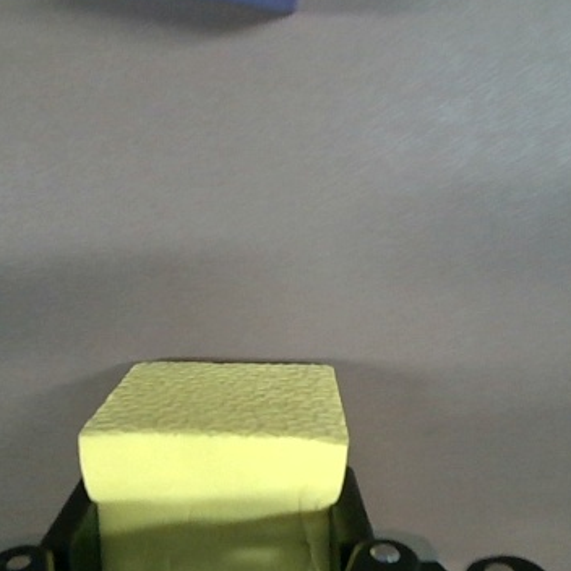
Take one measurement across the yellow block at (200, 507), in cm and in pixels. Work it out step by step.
Actual size ≈ 4.8 cm
Endpoints: (99, 507), (326, 507)
Size in the image = 326 - 99 = 227 px
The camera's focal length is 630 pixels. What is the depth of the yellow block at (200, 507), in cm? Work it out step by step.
Distance = focal length · actual size / size in the image = 630 · 4.8 / 227 = 13.3 cm
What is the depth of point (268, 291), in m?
0.197
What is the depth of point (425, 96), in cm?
19.0
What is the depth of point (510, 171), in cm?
19.1
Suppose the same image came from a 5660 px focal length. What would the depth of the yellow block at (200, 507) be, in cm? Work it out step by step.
Distance = focal length · actual size / size in the image = 5660 · 4.8 / 227 = 119.7 cm
